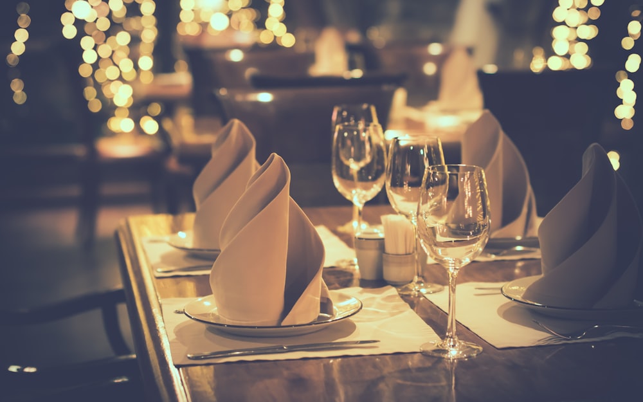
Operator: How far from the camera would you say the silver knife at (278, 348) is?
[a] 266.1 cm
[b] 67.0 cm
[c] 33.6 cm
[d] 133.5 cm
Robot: [d] 133.5 cm
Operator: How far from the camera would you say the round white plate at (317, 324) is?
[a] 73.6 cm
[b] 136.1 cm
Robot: [b] 136.1 cm
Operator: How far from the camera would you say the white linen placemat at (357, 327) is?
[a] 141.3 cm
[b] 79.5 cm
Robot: [a] 141.3 cm
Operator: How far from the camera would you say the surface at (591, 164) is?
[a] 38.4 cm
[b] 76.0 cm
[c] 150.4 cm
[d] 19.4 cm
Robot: [c] 150.4 cm
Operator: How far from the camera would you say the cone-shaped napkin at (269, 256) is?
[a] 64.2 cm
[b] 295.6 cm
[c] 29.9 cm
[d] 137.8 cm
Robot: [d] 137.8 cm
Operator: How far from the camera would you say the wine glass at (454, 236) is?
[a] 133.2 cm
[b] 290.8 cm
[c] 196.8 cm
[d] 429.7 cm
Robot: [a] 133.2 cm
